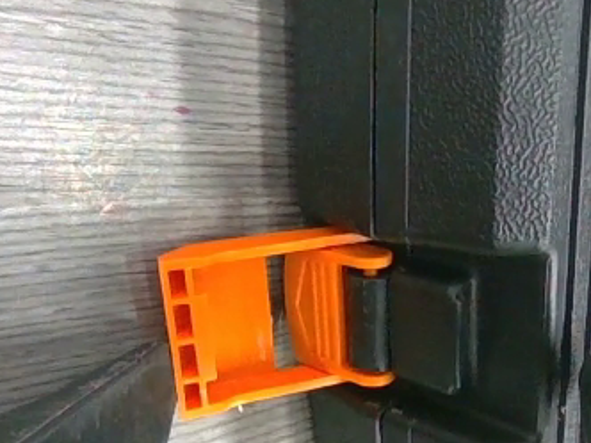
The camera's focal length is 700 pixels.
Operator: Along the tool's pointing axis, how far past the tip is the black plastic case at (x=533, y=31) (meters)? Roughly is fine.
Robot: About 0.03 meters along the axis.
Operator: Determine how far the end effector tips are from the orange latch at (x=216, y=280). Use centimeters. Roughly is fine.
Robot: I'd put it at 4 centimeters.
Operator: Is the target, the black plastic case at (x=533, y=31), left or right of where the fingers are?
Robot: Confirmed: right.
